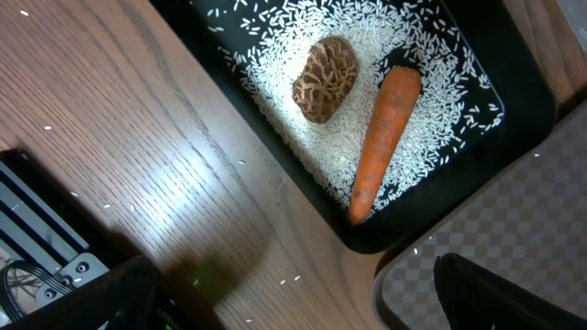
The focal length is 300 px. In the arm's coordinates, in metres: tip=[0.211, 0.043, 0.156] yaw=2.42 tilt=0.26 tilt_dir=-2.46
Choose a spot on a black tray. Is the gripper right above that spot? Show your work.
Black tray: pixel (398, 224)
Spot straight below the gripper: (286, 167)
Offset right in the picture: about 0.098 m
Offset up in the picture: about -0.049 m
Picture right, in the arm's axes = (cos(yaw), sin(yaw)) = (cos(2.42), sin(2.42)) = (-0.751, 0.661)
Picture up, in the arm's axes = (-sin(yaw), cos(yaw)) = (-0.661, -0.751)
Move = offset right * picture right + offset up * picture up = 0.098 * (-0.751, 0.661) + (-0.049) * (-0.661, -0.751) = (-0.041, 0.102) m
New position = tip + move = (0.211, 0.043) + (-0.041, 0.102) = (0.170, 0.145) m
Distance to move = sqrt((-0.041)^2 + 0.102^2) = 0.110 m
Lined up (within 0.02 m)? 0.110 >= 0.02, so no
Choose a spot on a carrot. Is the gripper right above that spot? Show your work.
Carrot: pixel (400, 88)
Spot straight below the gripper: (286, 167)
Offset right in the picture: about 0.084 m
Offset up in the picture: about 0.065 m
Picture right, in the arm's axes = (cos(yaw), sin(yaw)) = (cos(2.42), sin(2.42)) = (-0.751, 0.661)
Picture up, in the arm's axes = (-sin(yaw), cos(yaw)) = (-0.661, -0.751)
Move = offset right * picture right + offset up * picture up = 0.084 * (-0.751, 0.661) + 0.065 * (-0.661, -0.751) = (-0.106, 0.007) m
New position = tip + move = (0.211, 0.043) + (-0.106, 0.007) = (0.105, 0.050) m
Distance to move = sqrt((-0.106)^2 + 0.007^2) = 0.106 m
Lined up (within 0.02 m)? 0.106 >= 0.02, so no
